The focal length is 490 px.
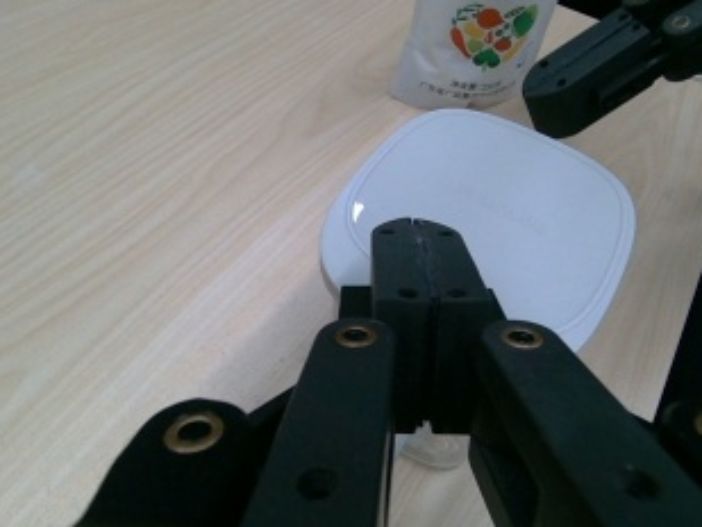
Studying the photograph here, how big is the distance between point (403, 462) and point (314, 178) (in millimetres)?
169

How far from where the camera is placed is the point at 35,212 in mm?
273

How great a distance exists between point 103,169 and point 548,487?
302 mm

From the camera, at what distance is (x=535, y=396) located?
61mm

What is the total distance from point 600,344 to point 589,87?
139 millimetres

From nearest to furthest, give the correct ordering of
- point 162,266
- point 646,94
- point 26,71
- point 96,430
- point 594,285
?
point 594,285
point 96,430
point 162,266
point 26,71
point 646,94

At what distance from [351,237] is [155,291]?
0.541 feet

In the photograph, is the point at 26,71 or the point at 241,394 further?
the point at 26,71

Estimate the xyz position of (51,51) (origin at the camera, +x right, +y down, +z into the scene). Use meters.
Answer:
(-0.211, -0.150, 0.359)

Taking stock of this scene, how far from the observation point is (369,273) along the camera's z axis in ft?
0.350

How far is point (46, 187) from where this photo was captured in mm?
283

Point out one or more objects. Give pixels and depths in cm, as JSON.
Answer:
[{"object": "lid", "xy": [489, 214], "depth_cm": 11.9}]

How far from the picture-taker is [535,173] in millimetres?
129

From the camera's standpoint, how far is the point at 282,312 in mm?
243

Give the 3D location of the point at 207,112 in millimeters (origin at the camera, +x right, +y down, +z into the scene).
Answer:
(-93, -99, 328)

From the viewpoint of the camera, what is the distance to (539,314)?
0.330 ft

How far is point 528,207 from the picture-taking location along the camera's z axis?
0.120 m

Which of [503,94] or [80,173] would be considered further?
[503,94]
